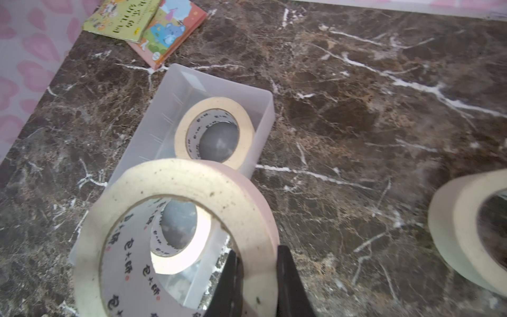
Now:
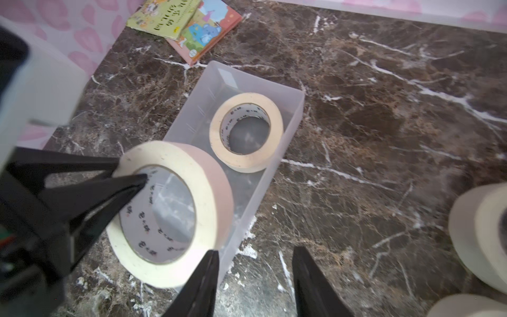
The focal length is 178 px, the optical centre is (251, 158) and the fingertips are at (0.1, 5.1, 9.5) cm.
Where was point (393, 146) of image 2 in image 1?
[369, 142]
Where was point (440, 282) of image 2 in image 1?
[423, 282]
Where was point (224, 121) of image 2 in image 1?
[190, 130]
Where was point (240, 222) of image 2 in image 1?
[215, 237]
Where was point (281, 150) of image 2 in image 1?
[254, 156]
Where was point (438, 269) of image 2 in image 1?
[421, 268]
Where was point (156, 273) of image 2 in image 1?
out of view
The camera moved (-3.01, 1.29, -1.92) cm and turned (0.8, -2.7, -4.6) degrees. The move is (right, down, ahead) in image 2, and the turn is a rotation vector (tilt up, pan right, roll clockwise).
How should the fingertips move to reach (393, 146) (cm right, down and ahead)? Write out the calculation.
Match in image 1: (369, 142)
Lens distortion: small
Without the rotation = (369, 142) rotated by (-0.8, 2.7, 4.6) degrees = (382, 154)
Parallax in x = 382 - 393 = -11 px
Pixels from centre = 382 - 251 = 131 px
Depth = (focal length * move right - pixels from centre * move ahead) / parallax = (178 * (-3.01) - 131 * (-1.92)) / (-11) = (-535.78 - (-251.52)) / (-11) = -284.26 / (-11) = 25.8 cm
Right of the camera: about 20.8 cm
Down from the camera: about -1.7 cm
Offset = (right, down, depth) - fingertips = (20.8, -1.7, 25.8) - (0.1, 5.1, 9.5) = (20.7, -6.8, 16.3) cm
Would the fingertips close on that exact spot? no
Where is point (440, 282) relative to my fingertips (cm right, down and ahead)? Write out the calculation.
Match in image 1: (423, 282)
Lens distortion: small
Without the rotation = (423, 282) rotated by (-0.8, 2.7, 4.6) degrees = (431, 306)
Parallax in y = 306 - 282 = 24 px
Pixels from centre = 306 - 158 = 148 px
Depth = (focal length * move down - pixels from centre * move ahead) / parallax = (178 * 1.29 - 148 * (-1.92)) / 24 = (229.62 - (-284.16)) / 24 = 513.78 / 24 = 21.4 cm
Right of the camera: about 22.9 cm
Down from the camera: about 13.9 cm
Offset = (right, down, depth) - fingertips = (22.9, 13.9, 21.4) - (0.1, 5.1, 9.5) = (22.8, 8.8, 11.9) cm
Would the fingertips close on that exact spot? no
